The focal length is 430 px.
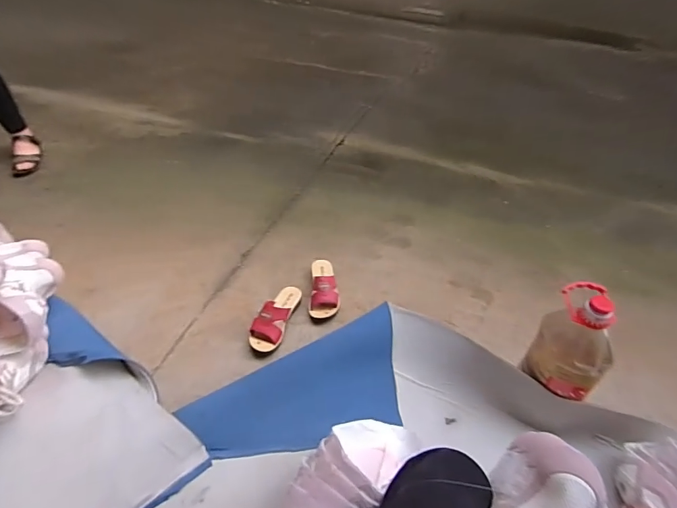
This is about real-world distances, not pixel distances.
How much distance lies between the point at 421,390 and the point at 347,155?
1369mm

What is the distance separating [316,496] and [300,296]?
592 mm

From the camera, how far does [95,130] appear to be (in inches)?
82.15

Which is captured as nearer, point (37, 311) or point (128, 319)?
point (37, 311)

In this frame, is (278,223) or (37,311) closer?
(37,311)

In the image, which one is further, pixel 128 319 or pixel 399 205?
pixel 399 205

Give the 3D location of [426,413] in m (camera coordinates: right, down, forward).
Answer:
(0.217, 0.391, 1.042)

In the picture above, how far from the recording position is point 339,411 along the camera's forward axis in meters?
1.059

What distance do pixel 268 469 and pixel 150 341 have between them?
0.482 meters

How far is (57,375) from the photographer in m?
1.012

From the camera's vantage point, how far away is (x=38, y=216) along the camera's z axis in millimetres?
1506

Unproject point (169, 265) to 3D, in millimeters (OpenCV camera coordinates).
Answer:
(-547, 35, 1379)

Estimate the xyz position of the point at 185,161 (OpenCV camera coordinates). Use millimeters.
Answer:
(-691, -417, 1928)

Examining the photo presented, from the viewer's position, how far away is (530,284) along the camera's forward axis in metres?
1.332

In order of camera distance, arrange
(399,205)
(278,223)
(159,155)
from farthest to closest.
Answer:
(159,155) → (399,205) → (278,223)

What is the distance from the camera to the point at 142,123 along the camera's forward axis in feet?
7.217

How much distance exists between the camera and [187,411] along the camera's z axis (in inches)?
38.61

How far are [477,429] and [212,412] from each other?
2.044 ft

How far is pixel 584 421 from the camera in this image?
936mm

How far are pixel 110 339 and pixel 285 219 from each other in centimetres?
72.9

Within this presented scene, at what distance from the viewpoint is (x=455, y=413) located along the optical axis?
1016 mm

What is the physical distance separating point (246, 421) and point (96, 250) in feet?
2.636

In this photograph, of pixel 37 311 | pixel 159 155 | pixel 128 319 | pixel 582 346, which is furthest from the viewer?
pixel 159 155
